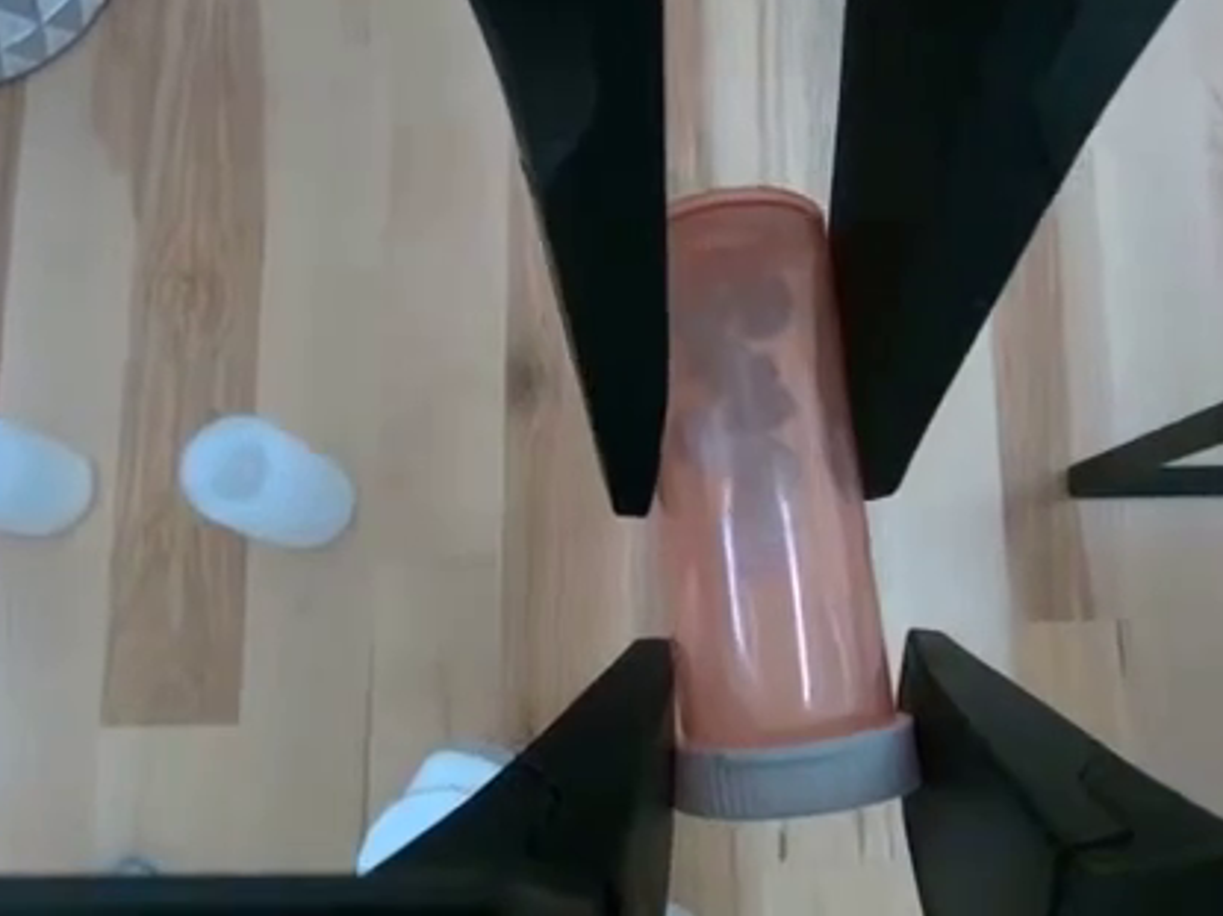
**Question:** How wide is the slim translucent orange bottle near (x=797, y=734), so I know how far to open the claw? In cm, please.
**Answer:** 2.1 centimetres

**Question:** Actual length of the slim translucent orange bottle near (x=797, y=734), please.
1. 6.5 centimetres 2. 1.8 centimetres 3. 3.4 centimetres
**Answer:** 1

